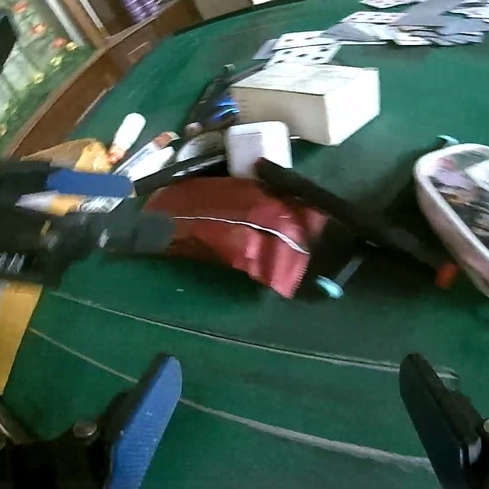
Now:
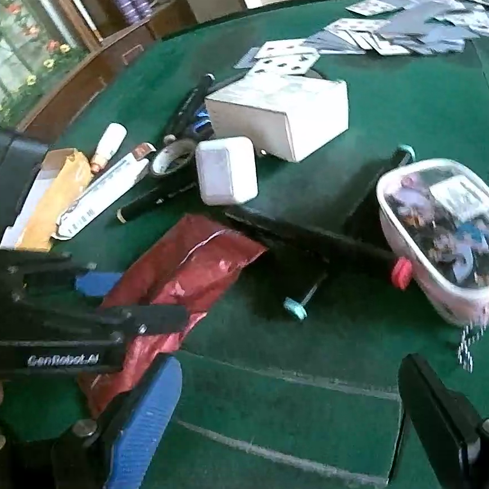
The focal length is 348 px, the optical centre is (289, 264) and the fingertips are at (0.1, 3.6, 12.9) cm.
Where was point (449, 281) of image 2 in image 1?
out of view
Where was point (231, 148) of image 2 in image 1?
[265, 131]
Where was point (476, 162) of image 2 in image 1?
out of view
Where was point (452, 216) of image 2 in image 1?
out of view
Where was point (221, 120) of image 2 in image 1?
[251, 106]
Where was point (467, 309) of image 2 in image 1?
out of view
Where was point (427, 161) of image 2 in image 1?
[461, 145]
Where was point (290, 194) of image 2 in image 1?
[325, 178]
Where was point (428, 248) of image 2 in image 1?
[471, 226]
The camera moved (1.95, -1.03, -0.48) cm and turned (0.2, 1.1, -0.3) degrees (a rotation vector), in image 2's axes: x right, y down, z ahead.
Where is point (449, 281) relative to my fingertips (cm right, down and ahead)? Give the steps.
In image 1: out of view, so can't triangulate
Depth ≈ 15.2 cm
Right of the camera ≈ 7.6 cm
Down from the camera ≈ 0.8 cm
From the fingertips = (right, down, depth) − fingertips = (7.6, 0.8, 15.2) − (0.1, 3.6, 12.9) = (7.5, -2.8, 2.3) cm
Would the fingertips close on that exact spot? no
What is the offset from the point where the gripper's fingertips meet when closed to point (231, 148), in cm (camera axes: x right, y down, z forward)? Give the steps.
In image 1: (265, 131)
Lens distortion: small
Corrected for the turn = (265, 131) rotated by (-0.2, -1.1, 0.3) degrees = (259, 132)
Shift in x = 259 − 231 = 28 px
Pixels from centre = 259 − 289 = -30 px
Depth = (focal length × move right − pixels from centre × move ahead) ÷ shift = (348 × 1.95 − (-30) × (-0.48)) ÷ 28 = (678.6 − 14.4) ÷ 28 = 664.2 ÷ 28 = 23.7 cm
Right of the camera ≈ -4.2 cm
Down from the camera ≈ -8.4 cm
From the fingertips = (right, down, depth) − fingertips = (-4.2, -8.4, 23.7) − (0.1, 3.6, 12.9) = (-4.3, -12.0, 10.8) cm
Would the fingertips close on that exact spot? no
